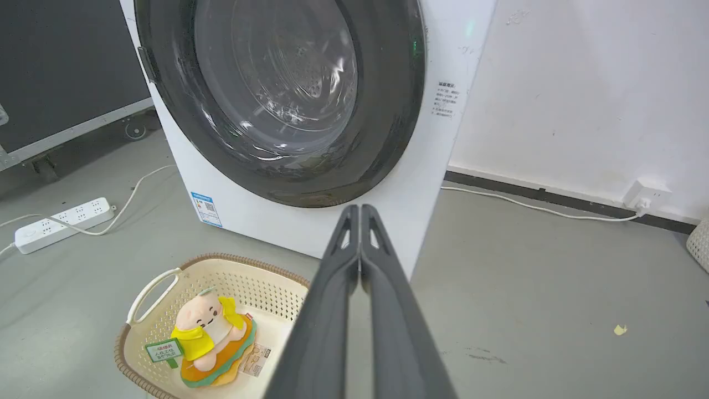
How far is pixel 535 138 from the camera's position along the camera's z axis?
0.862 meters

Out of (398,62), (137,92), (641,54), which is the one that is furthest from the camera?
(137,92)

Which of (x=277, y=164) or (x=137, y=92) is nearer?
(x=277, y=164)

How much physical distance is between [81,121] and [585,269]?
1.727 meters

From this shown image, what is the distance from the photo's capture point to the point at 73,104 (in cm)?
91.6

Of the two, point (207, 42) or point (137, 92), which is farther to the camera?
point (137, 92)

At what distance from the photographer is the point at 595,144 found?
2.667 ft

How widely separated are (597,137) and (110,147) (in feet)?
6.098

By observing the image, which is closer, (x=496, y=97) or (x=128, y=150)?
(x=496, y=97)

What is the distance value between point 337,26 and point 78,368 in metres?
0.787

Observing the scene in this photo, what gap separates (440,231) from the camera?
33.27 inches

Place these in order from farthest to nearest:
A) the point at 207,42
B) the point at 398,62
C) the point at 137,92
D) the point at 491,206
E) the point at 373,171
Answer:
the point at 137,92 > the point at 491,206 > the point at 207,42 > the point at 373,171 > the point at 398,62

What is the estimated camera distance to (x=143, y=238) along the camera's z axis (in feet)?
2.503

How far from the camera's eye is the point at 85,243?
73.9 cm

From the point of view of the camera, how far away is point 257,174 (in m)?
0.527

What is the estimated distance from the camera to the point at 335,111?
481 mm

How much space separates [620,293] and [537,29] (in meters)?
0.733

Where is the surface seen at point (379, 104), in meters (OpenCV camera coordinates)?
(0.037, -0.125, 0.371)

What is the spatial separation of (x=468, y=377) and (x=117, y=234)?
97.8cm

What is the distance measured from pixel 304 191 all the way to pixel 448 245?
0.499 meters

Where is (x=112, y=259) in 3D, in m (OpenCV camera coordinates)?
(-0.641, 0.169, 0.703)

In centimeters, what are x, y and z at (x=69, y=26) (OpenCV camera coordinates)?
(-92.7, -55.3, 83.0)

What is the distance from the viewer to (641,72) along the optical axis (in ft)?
2.215
